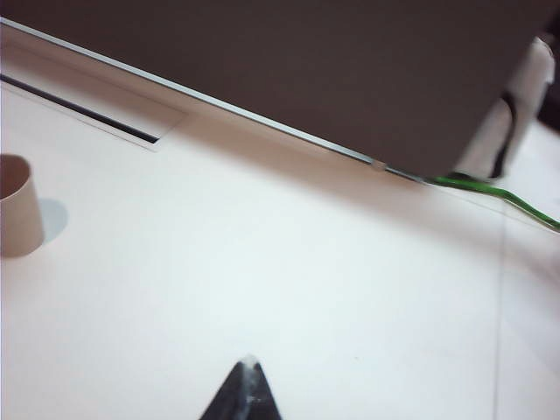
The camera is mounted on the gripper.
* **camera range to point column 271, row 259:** 49cm
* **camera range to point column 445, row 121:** 53cm
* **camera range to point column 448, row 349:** 44cm
